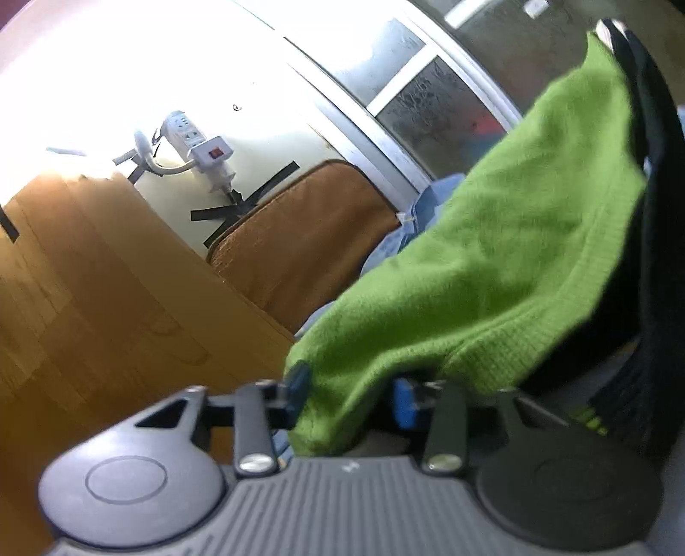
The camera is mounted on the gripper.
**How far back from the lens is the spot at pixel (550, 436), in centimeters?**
Roughly 6.2 centimeters from the viewpoint.

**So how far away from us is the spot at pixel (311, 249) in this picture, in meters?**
Estimated at 0.567 meters.

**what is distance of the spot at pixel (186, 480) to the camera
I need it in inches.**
Estimated at 2.0 inches.

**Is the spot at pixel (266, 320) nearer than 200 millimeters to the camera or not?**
nope

